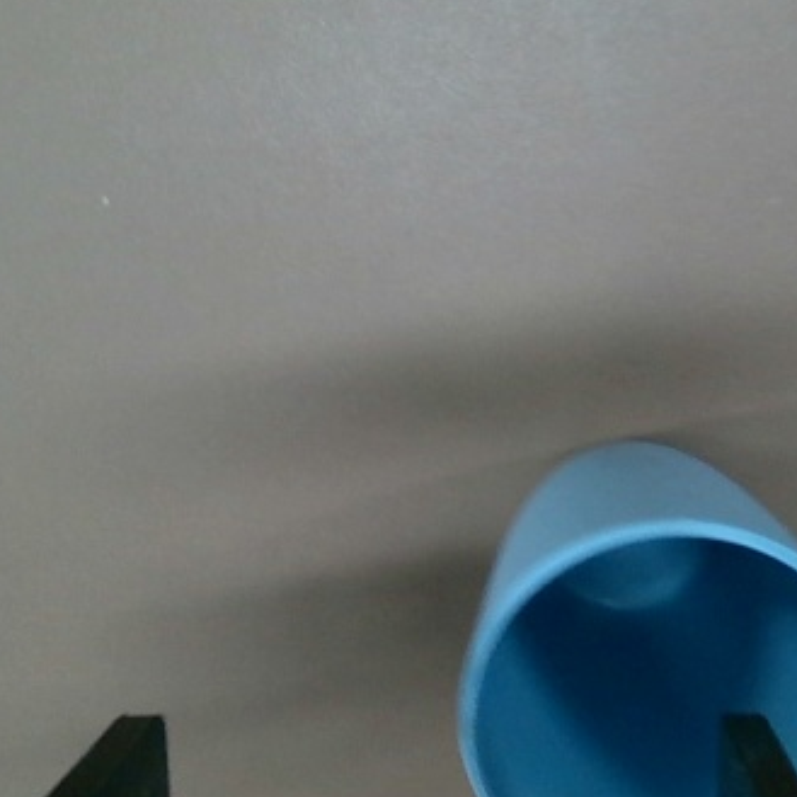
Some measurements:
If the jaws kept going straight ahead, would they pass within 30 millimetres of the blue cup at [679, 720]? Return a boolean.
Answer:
False
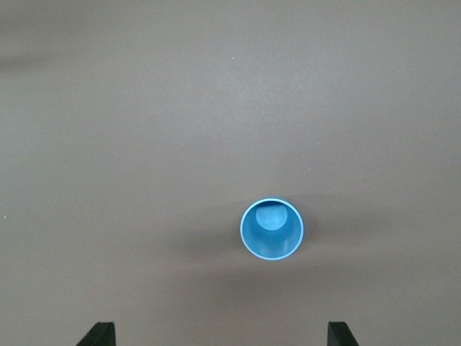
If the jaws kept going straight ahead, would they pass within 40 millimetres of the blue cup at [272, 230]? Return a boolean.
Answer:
False
